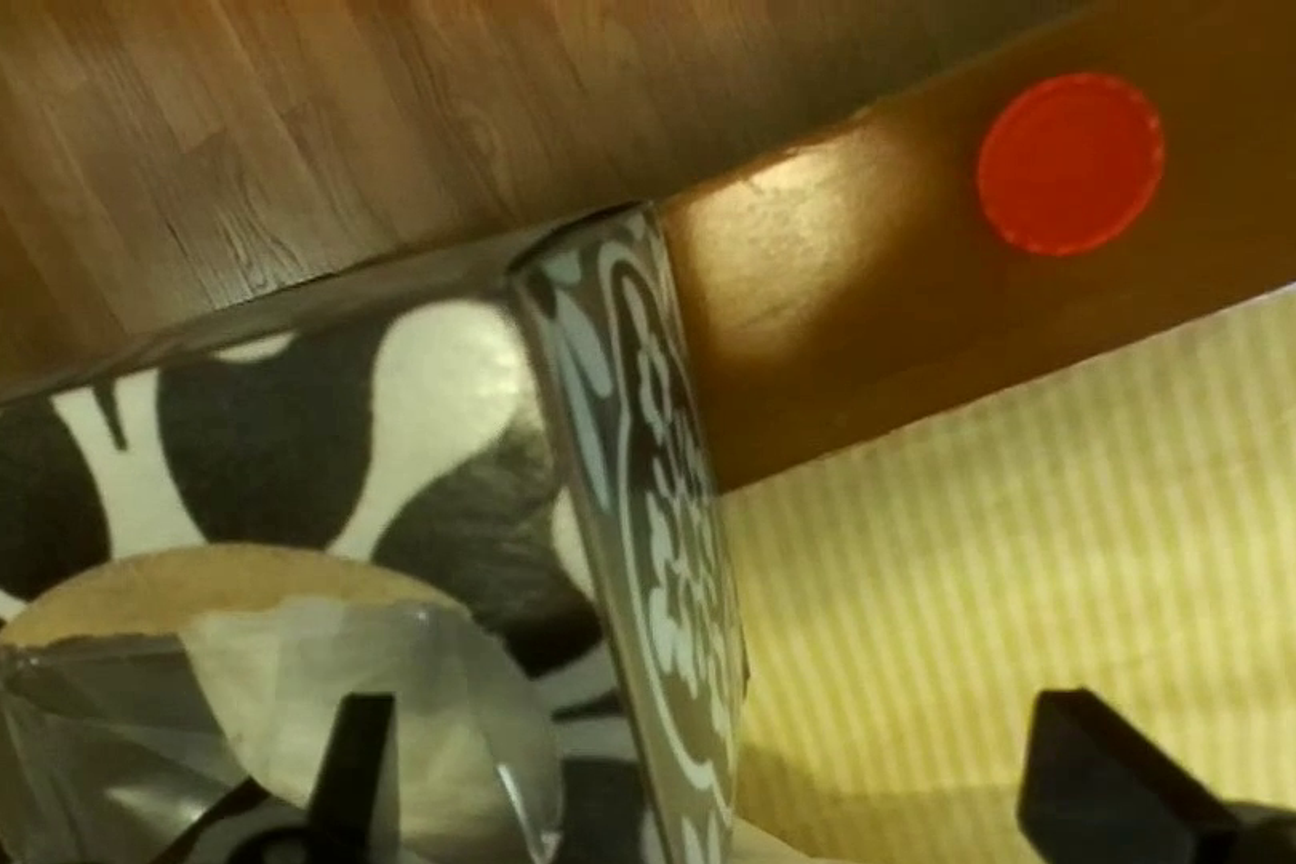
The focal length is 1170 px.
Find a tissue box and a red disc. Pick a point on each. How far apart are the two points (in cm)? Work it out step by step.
Tissue box: pixel (424, 421), depth ≈ 13.4 cm
Red disc: pixel (1072, 146), depth ≈ 21.8 cm
Gap in the image plane ≈ 13.1 cm
Depth gap = 21.8 - 13.4 = 8.4 cm
Total distance = √(gap in the image plane² + depth gap²) = √(13.1² + 8.4²) = 15.6 cm
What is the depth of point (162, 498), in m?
0.148
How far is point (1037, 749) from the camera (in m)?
0.158
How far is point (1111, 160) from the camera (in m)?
0.218
